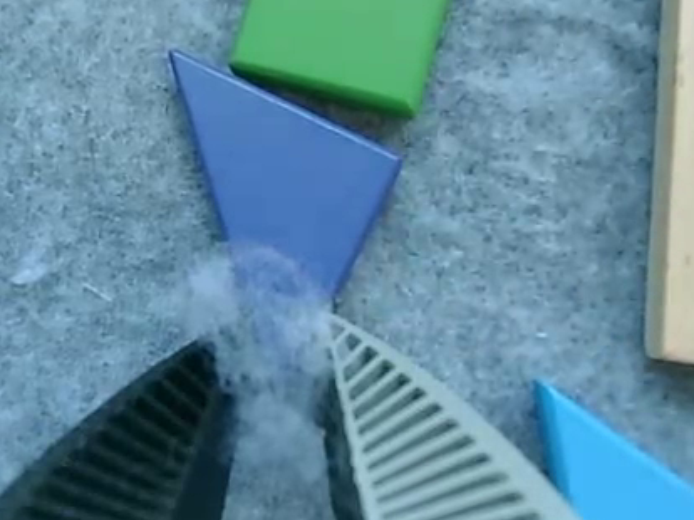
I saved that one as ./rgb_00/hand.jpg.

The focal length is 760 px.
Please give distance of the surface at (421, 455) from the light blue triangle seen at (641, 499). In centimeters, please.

4.9 cm

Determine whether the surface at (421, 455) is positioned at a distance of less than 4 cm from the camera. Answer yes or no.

No

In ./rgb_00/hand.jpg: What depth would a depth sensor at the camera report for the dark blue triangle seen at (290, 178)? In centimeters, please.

12.9 cm

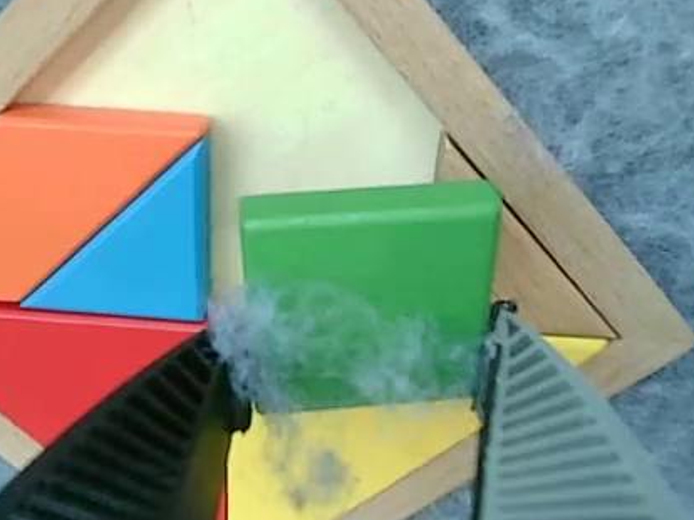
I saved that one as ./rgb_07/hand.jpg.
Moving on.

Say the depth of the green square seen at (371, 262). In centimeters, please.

10.2 cm

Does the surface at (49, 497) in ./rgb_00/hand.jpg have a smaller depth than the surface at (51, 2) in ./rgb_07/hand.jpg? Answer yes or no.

Yes

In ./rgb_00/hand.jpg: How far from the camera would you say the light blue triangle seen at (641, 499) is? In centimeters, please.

12.3 cm

